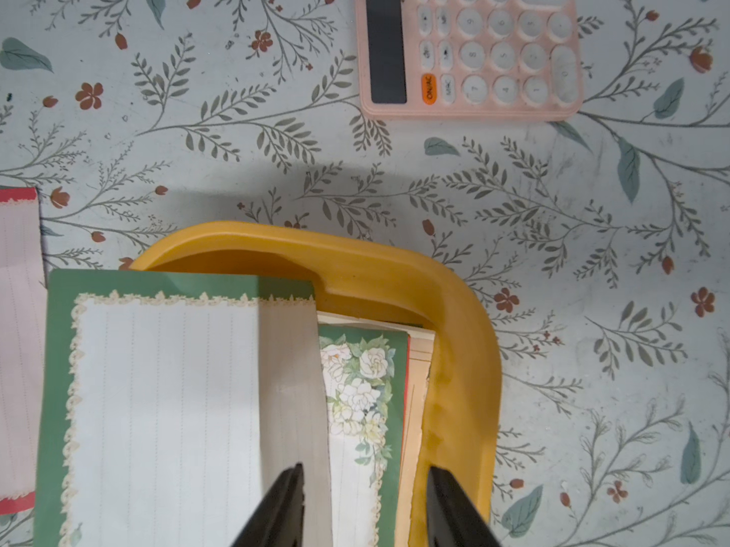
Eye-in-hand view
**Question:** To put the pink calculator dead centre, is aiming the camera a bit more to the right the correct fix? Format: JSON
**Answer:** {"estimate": "yes"}

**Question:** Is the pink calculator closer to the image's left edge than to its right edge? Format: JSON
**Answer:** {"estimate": "no"}

